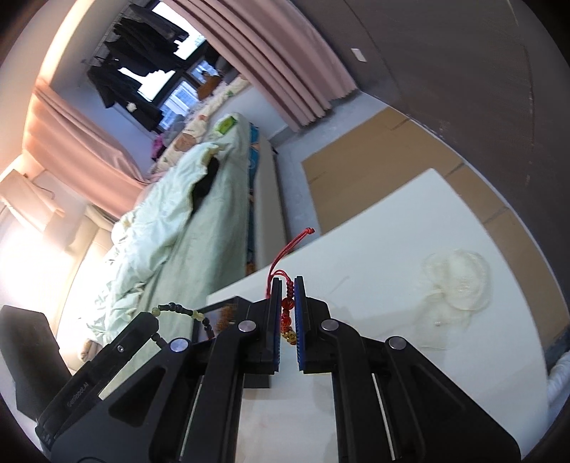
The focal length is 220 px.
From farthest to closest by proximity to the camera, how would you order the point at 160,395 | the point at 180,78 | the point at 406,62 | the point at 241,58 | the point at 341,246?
the point at 180,78
the point at 241,58
the point at 406,62
the point at 341,246
the point at 160,395

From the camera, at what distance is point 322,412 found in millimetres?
167

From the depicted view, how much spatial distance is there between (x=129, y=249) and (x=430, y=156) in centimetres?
160.0

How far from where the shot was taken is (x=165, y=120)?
2255mm

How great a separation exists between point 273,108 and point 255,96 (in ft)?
0.553

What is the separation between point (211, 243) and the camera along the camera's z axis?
1.818ft

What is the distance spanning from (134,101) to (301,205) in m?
2.004

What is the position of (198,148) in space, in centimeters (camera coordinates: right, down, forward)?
(-36.0, -33.0, 81.4)

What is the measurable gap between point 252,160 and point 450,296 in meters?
1.045

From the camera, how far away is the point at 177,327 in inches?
16.80

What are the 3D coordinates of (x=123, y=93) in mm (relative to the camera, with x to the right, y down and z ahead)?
(-1617, -1346, 1406)

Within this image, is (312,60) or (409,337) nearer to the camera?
(409,337)

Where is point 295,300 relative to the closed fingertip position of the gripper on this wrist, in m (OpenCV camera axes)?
(0.003, -0.002, -0.028)

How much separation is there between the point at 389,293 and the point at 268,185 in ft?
3.047

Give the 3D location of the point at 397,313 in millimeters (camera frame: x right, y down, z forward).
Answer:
(111, 84, 186)

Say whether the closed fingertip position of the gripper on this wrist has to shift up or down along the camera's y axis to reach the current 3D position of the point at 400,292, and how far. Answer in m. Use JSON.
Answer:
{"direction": "down", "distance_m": 0.029}

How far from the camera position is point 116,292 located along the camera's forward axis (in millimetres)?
772

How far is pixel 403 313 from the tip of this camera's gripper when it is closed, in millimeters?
134

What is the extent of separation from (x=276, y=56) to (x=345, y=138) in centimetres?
72.2

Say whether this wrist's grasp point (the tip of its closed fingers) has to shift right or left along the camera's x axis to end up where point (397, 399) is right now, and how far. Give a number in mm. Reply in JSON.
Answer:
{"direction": "right", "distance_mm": 35}

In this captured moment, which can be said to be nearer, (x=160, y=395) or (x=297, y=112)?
(x=160, y=395)

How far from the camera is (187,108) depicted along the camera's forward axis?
7.237 feet

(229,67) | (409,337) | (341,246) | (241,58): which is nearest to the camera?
(409,337)

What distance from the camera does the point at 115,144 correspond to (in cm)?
142.8

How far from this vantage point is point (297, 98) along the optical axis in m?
1.340

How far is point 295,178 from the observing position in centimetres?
131.8

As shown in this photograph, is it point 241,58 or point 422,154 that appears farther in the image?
point 241,58
